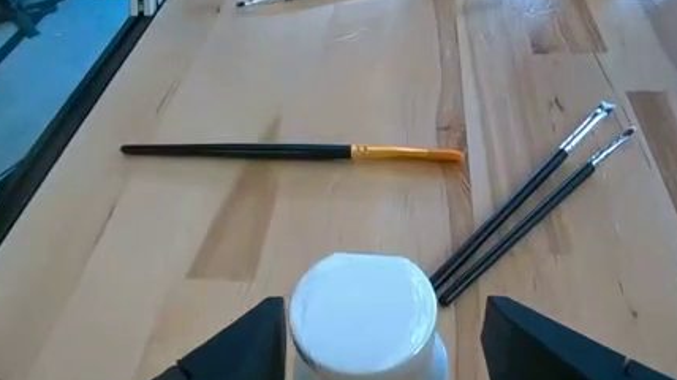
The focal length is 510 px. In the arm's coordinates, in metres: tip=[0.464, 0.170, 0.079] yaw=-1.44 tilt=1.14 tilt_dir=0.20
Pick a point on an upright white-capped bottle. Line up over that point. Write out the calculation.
Upright white-capped bottle: pixel (363, 361)
Where the gripper would land: (393, 313)
Error right in the picture ≈ -0.005 m
Error up in the picture ≈ -0.020 m
Picture right, in the arm's axes = (cos(yaw), sin(yaw)) = (cos(-1.44), sin(-1.44)) = (0.130, -0.991)
Picture up, in the arm's axes = (-sin(yaw), cos(yaw)) = (0.991, 0.130)
Move = error right × picture right + error up × picture up = -0.005 × (0.130, -0.991) + (-0.020) × (0.991, 0.130) = (-0.020, 0.002) m
Target = tip + move = (0.464, 0.170) + (-0.020, 0.002) = (0.444, 0.172) m
Distance to move = √((-0.020)² + 0.002²) = 0.02010 m
Lined up already (within 0.02 m)? 0.02010 ≥ 0.02, so no
